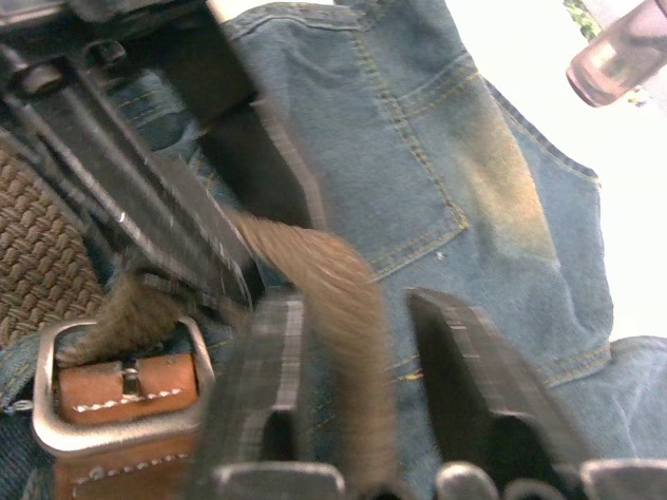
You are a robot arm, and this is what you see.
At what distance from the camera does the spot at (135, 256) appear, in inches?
3.3 inches
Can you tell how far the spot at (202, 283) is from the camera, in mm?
82 millimeters
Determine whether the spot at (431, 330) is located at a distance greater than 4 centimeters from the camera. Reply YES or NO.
YES
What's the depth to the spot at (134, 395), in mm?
109 millimeters
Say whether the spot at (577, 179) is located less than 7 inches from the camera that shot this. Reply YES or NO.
NO
